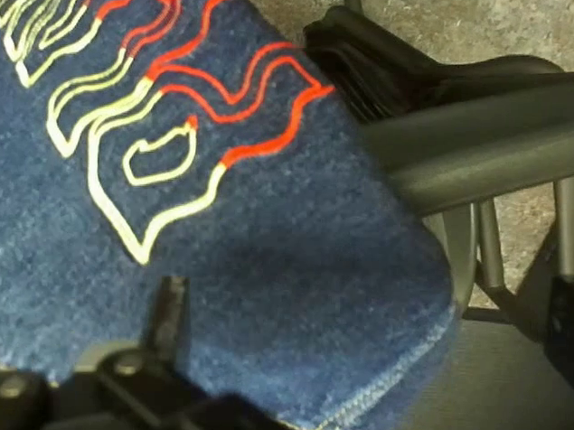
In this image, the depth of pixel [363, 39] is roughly 67.1 centimetres.
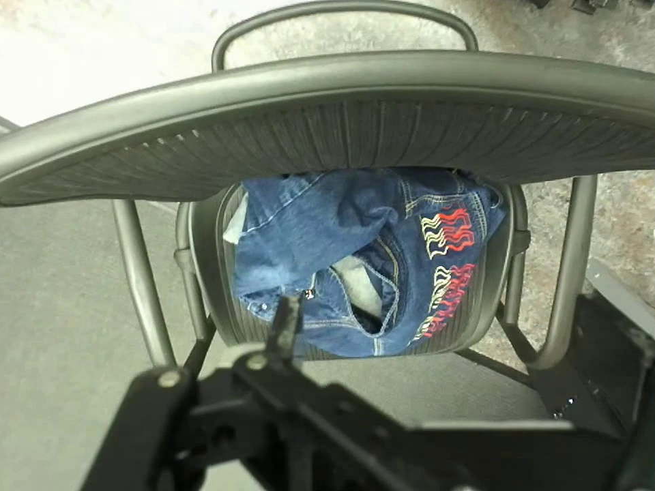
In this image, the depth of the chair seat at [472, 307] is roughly 83.1 centimetres.
